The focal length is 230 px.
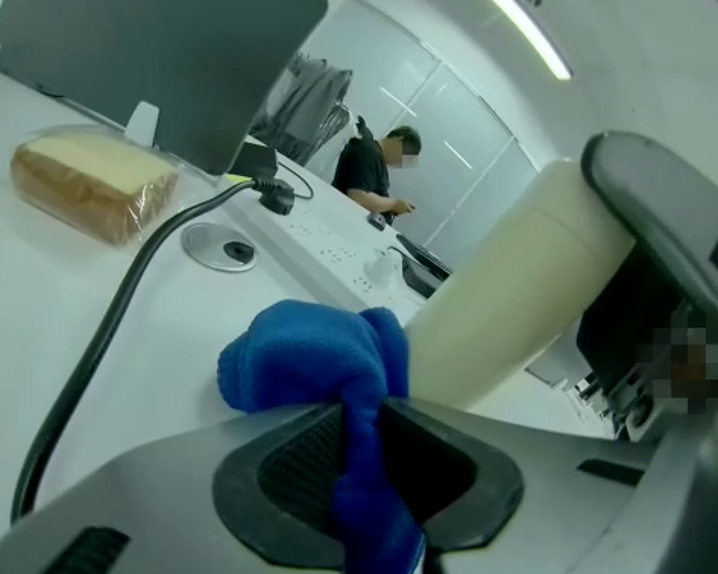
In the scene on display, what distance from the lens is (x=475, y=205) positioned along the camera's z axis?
260.6 cm

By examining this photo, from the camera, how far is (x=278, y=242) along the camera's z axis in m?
0.212

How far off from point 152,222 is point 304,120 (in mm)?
1097

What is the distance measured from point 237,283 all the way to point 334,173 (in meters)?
1.268

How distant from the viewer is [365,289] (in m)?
0.213

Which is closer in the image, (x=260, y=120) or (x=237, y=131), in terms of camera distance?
(x=237, y=131)

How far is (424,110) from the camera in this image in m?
2.017

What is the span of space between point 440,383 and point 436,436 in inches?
1.53

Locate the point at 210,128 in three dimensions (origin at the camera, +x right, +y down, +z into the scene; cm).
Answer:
(-16.6, -17.8, 20.1)

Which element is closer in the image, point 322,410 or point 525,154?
point 322,410

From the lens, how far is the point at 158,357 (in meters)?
0.088

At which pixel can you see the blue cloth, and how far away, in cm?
[307, 354], 8.8 cm

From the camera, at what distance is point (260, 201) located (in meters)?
0.218

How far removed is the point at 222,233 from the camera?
0.188 m

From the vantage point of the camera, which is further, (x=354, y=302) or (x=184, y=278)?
(x=354, y=302)

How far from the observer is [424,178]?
94.94 inches

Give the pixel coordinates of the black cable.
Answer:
[96,357]

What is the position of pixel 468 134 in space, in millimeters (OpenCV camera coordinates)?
(1211, -1703, 2148)

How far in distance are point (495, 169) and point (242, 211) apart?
308.6 centimetres
